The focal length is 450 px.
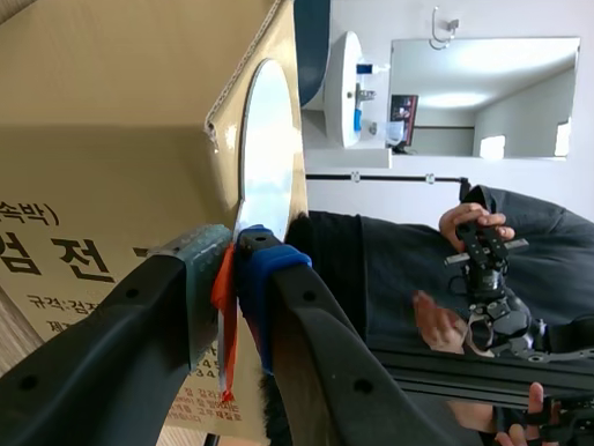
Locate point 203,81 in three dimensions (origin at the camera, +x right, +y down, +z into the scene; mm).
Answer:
(-23, -36, 113)

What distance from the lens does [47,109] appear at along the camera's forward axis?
0.354 ft

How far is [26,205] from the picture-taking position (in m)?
0.121

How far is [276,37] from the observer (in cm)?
14.8

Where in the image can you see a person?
(557, 246)

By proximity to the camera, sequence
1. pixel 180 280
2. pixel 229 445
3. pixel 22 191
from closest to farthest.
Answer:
1. pixel 180 280
2. pixel 22 191
3. pixel 229 445

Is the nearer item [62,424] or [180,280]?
[62,424]

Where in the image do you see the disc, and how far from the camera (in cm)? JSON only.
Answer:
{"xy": [269, 165], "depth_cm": 14.1}

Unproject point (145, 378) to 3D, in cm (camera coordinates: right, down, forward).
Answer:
(-2.6, 2.7, 7.6)

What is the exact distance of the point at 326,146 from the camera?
2300 mm

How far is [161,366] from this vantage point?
0.082 meters

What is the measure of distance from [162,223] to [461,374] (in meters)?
0.781

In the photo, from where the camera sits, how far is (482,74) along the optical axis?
7.986ft

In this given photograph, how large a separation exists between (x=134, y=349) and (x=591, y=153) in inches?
101.91

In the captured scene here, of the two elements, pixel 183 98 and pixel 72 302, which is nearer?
pixel 183 98

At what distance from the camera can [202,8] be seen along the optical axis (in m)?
0.152

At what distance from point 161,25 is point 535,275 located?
0.911m

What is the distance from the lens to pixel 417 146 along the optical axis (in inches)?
106.19

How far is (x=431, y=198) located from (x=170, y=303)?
2.001m
